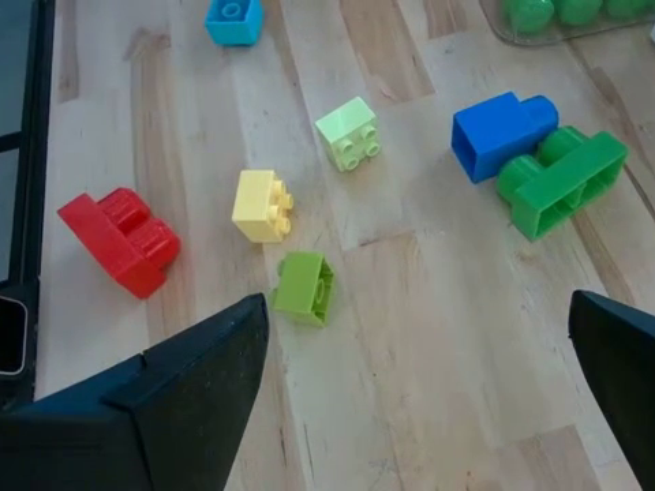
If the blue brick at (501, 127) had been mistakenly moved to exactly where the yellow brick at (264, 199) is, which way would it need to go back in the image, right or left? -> right
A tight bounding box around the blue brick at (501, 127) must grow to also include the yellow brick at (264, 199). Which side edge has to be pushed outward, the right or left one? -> left
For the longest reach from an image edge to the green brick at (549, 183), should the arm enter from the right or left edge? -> left
